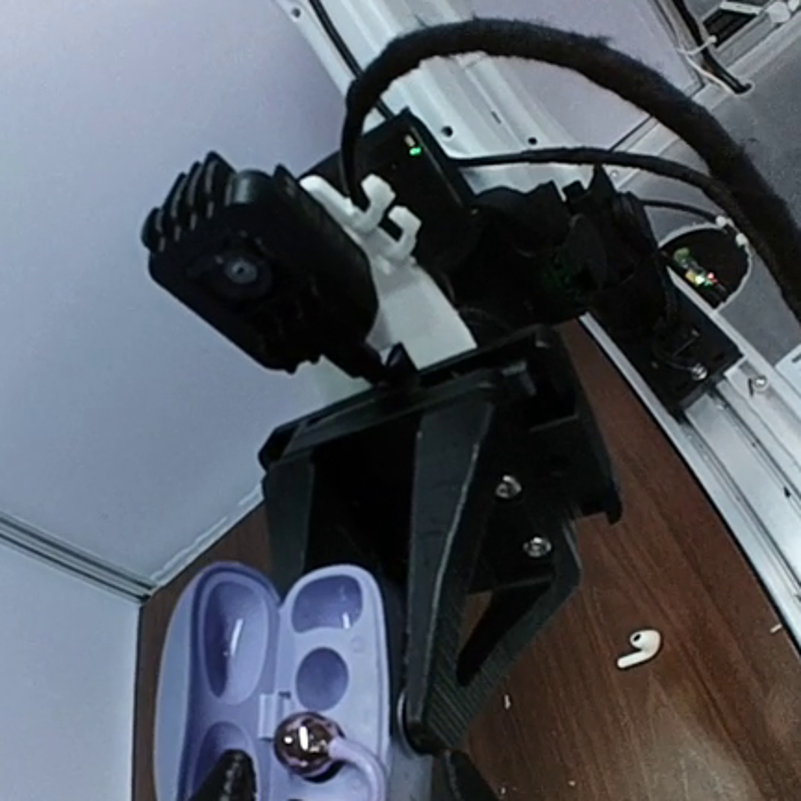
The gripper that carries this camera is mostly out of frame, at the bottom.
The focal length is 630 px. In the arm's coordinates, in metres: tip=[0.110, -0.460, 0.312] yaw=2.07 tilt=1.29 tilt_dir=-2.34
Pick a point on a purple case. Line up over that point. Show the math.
Purple case: pixel (238, 679)
Going straight down, the gripper lands at: (393, 790)
Offset right in the image ≈ -0.029 m
Offset up in the image ≈ 0.026 m
Image right, in the arm's axes = (cos(yaw), sin(yaw)) = (cos(2.07), sin(2.07)) = (-0.479, 0.878)
Image up, in the arm's axes = (-sin(yaw), cos(yaw)) = (-0.878, -0.479)
Move = offset right × image right + offset up × image up = -0.029 × (-0.479, 0.878) + 0.026 × (-0.878, -0.479) = (-0.009, -0.038) m
Goal = tip + move = (0.110, -0.460) + (-0.009, -0.038) = (0.101, -0.498) m
Distance to move = √((-0.009)² + (-0.038)²) = 0.039 m
Lined up already (within 0.02 m)? 0.039 ≥ 0.02, so no
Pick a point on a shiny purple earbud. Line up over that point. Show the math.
Shiny purple earbud: pixel (306, 742)
Going straight down, the gripper lands at: (393, 790)
Offset right in the image ≈ -0.012 m
Offset up in the image ≈ 0.010 m
Image right, in the arm's axes = (cos(yaw), sin(yaw)) = (cos(2.07), sin(2.07)) = (-0.479, 0.878)
Image up, in the arm's axes = (-sin(yaw), cos(yaw)) = (-0.878, -0.479)
Move = offset right × image right + offset up × image up = -0.012 × (-0.479, 0.878) + 0.010 × (-0.878, -0.479) = (-0.003, -0.015) m
Goal = tip + move = (0.110, -0.460) + (-0.003, -0.015) = (0.107, -0.475) m
Distance to move = √((-0.003)² + (-0.015)²) = 0.015 m
Lined up already (within 0.02 m)? 0.015 < 0.02, so yes
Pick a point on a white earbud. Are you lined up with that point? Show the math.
White earbud: pixel (644, 646)
Going straight down, the gripper lands at: (393, 790)
Offset right in the image ≈ -0.032 m, ignoring height (the point only appears right of the landing spot because of the viewpoint)
Offset up in the image ≈ 0.120 m
Image right, in the arm's axes = (cos(yaw), sin(yaw)) = (cos(2.07), sin(2.07)) = (-0.479, 0.878)
Image up, in the arm's axes = (-sin(yaw), cos(yaw)) = (-0.878, -0.479)
Move = offset right × image right + offset up × image up = -0.032 × (-0.479, 0.878) + 0.120 × (-0.878, -0.479) = (-0.090, -0.086) m
Goal = tip + move = (0.110, -0.460) + (-0.090, -0.086) = (0.020, -0.546) m
Distance to move = √((-0.090)² + (-0.086)²) = 0.124 m
Lined up (within 0.02 m)? 0.124 ≥ 0.02, so no
